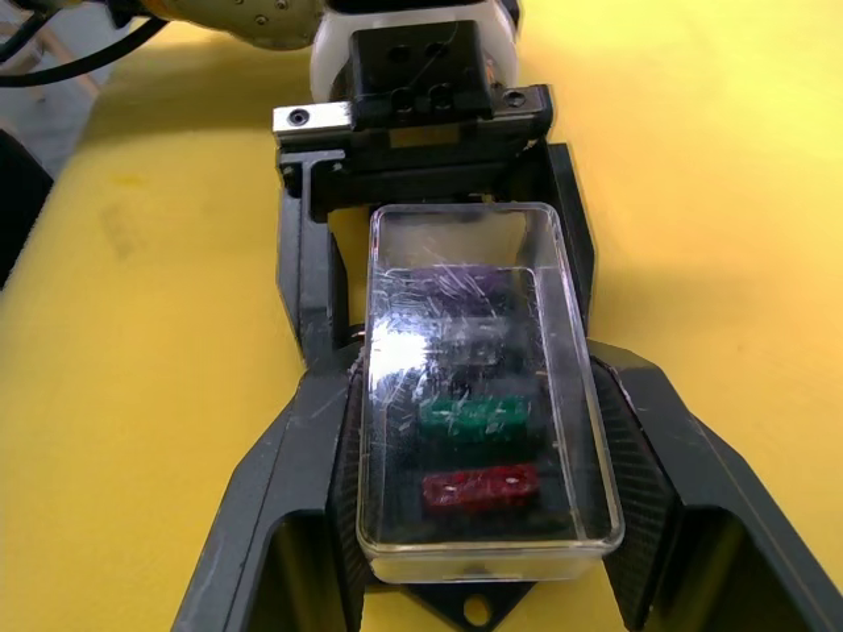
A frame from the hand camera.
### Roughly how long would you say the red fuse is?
Approximately 0.017 m.

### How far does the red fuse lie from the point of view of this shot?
Approximately 0.075 m.

